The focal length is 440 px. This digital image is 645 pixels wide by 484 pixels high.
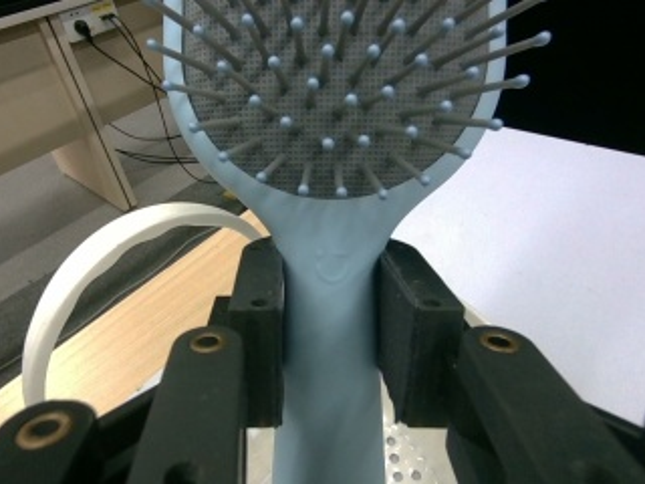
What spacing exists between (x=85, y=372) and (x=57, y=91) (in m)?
1.325

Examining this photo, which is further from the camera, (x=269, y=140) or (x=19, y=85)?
(x=19, y=85)

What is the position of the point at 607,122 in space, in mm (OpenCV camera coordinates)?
(422, -178, 678)

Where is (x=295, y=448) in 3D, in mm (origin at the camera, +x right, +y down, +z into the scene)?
(-6, 48, 101)

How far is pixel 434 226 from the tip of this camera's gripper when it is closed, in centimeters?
25.7

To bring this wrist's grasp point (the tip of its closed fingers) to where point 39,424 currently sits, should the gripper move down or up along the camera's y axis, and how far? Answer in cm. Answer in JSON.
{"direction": "down", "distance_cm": 1.7}

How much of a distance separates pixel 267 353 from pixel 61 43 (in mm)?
1502

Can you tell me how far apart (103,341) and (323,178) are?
29.8 centimetres

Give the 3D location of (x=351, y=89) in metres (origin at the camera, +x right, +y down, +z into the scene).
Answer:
(0.005, -0.029, 0.084)

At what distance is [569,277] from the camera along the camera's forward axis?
0.989 feet

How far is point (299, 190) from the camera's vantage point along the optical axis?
0.280 feet

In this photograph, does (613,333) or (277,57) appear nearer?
(277,57)

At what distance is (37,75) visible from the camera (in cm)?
123.8

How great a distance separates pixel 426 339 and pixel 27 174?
2358 millimetres

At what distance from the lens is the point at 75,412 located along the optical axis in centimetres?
5.8

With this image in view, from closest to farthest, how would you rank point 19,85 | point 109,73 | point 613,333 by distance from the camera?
point 613,333 < point 19,85 < point 109,73

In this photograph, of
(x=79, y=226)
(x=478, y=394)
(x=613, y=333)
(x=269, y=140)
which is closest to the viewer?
(x=478, y=394)

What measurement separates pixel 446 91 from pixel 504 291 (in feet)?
0.798

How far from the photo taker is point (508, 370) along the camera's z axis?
0.217 ft

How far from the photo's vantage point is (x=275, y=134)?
0.086 meters

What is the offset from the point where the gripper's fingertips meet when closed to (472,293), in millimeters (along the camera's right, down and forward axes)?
(99, 27, 187)

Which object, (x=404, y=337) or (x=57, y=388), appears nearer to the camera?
(x=404, y=337)

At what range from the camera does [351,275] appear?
0.309 feet

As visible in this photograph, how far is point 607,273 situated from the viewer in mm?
301

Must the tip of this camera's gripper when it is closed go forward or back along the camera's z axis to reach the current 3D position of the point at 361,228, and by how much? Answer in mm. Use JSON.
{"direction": "back", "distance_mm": 22}

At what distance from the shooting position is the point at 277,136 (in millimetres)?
86

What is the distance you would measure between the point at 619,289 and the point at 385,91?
27.7 centimetres
